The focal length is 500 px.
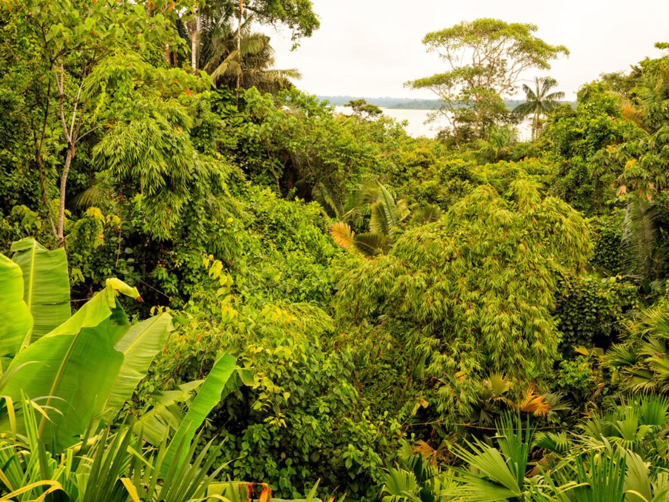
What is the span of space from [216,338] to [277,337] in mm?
600

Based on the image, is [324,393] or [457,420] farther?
[457,420]

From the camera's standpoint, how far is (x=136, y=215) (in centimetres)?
803

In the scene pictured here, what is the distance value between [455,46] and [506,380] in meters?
29.9

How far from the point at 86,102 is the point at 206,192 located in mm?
2104

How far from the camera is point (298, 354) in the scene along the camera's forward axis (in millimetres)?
4905

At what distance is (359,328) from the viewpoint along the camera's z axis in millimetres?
7568

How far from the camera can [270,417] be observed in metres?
4.47

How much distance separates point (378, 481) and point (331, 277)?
5.74 m

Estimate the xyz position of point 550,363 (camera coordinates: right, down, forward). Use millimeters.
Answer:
(3121, 1619, 7222)

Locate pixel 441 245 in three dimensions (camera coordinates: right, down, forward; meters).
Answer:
(1.53, -0.08, 7.14)

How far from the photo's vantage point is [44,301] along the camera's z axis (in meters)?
3.51

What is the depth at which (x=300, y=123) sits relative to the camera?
15.1 m

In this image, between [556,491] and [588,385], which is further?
[588,385]

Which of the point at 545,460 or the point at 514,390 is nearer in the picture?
the point at 545,460

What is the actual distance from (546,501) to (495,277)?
4472 millimetres

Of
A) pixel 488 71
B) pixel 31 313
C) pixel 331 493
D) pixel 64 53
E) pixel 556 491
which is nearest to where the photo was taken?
pixel 556 491

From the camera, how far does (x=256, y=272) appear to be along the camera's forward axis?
886cm

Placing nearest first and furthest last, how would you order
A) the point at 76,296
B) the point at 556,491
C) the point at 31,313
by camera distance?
the point at 556,491
the point at 31,313
the point at 76,296

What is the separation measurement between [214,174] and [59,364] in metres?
5.69

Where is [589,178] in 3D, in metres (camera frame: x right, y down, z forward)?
(8.05, -2.29, 15.70)

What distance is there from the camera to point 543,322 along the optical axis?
6.91 m

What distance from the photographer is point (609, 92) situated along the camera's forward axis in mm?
20006
